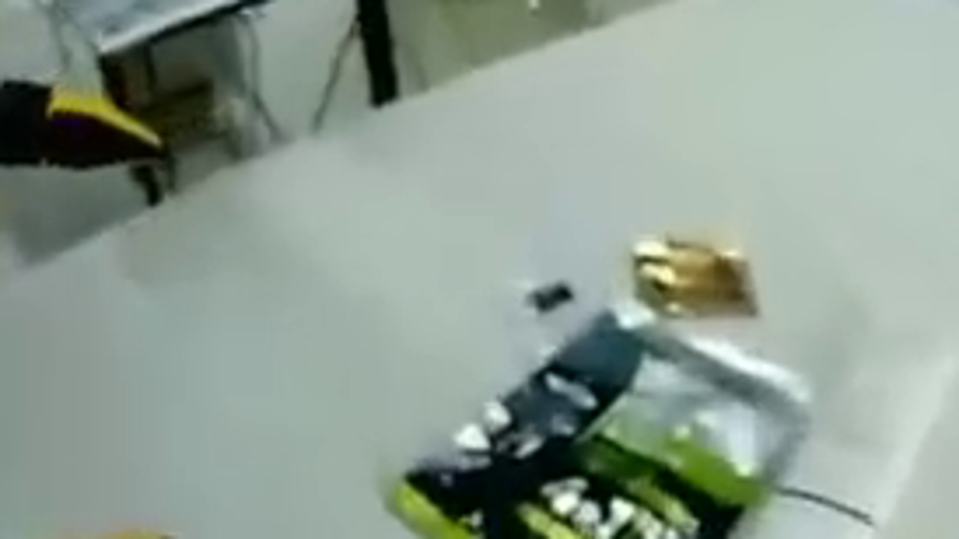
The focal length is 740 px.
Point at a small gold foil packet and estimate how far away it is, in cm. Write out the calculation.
Position in the image: (684, 278)
Opposite edges: (635, 276), (750, 276)
Size in pixels = 750 - 635 = 115 px
Real size ~ 6.3 cm
Depth = focal length * real size / size in pixels = 740 * 6.3 / 115 = 40.5 cm
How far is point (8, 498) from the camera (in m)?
0.26
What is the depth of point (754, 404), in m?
0.31
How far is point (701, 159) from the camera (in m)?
0.51
